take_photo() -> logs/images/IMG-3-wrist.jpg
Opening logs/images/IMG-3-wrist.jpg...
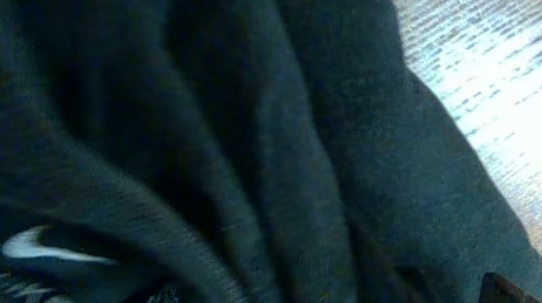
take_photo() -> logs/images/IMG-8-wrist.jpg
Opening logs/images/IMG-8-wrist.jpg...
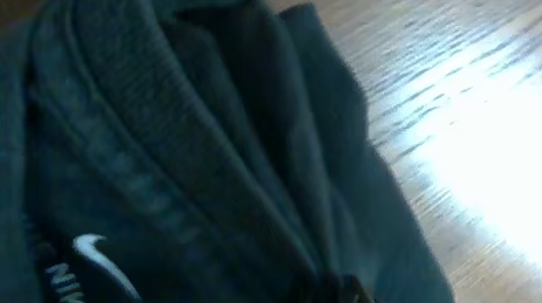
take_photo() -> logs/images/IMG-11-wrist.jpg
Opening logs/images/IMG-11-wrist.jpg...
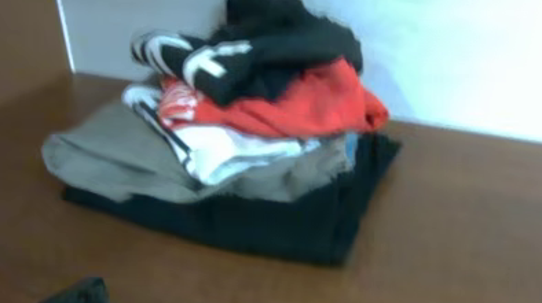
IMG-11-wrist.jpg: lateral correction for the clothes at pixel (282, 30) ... left
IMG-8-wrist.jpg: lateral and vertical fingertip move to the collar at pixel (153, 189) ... left 0.046 m, up 0.010 m
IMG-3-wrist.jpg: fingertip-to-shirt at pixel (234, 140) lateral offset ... left 0.024 m
